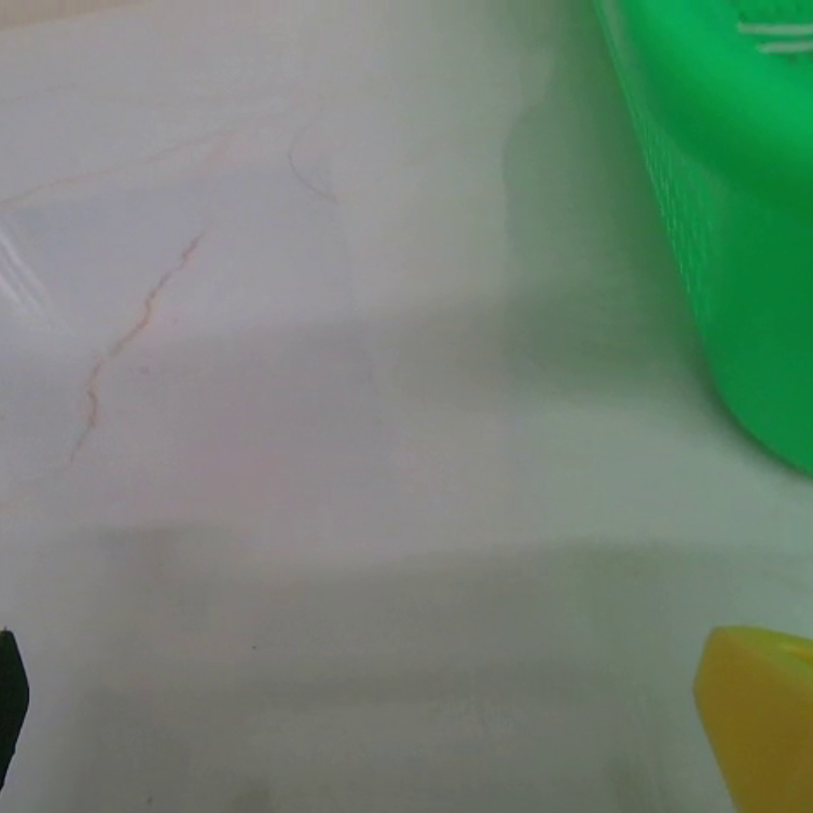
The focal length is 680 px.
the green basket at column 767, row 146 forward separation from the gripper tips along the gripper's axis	1.2 centimeters.
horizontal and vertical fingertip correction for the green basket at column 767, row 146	Right: 4.6 centimeters, then up: 6.6 centimeters.
